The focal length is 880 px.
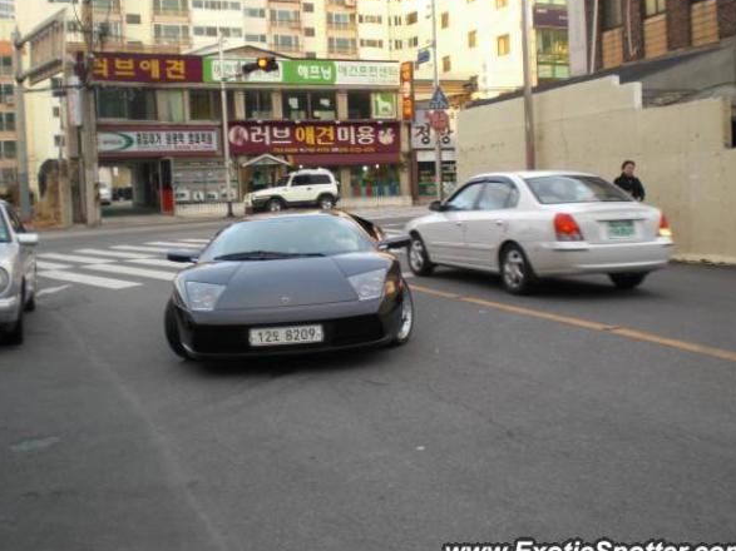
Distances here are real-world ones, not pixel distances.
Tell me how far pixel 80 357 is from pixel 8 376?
0.84 metres

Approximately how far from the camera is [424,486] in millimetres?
4223

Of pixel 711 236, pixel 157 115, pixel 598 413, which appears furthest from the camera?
pixel 157 115

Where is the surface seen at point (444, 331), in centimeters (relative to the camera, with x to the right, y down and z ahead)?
(74, 54, 844)

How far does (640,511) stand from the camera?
382 centimetres

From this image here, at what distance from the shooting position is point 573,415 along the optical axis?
536 centimetres

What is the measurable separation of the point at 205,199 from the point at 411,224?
3370 cm

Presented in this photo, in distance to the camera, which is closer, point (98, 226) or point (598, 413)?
point (598, 413)

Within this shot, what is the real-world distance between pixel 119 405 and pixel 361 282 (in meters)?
2.06

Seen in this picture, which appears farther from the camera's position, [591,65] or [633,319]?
[591,65]

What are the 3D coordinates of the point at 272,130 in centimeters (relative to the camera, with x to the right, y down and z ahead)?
(-521, -792, 4794)

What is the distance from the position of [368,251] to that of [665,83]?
1158 centimetres

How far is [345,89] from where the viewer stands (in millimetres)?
50473

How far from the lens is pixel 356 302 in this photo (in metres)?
6.75

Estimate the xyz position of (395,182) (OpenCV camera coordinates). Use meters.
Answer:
(1.64, -5.57, 52.37)

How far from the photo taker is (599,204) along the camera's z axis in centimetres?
1039

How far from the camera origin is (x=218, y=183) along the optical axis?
46.3 meters

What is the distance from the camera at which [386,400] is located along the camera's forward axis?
19.4ft

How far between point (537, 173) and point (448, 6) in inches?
2622

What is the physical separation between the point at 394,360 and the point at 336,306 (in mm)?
821

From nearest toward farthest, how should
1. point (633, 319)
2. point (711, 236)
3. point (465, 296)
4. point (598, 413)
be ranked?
1. point (598, 413)
2. point (633, 319)
3. point (465, 296)
4. point (711, 236)

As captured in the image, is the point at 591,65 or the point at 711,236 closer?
the point at 711,236

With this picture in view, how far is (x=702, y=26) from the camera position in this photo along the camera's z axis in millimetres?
20848
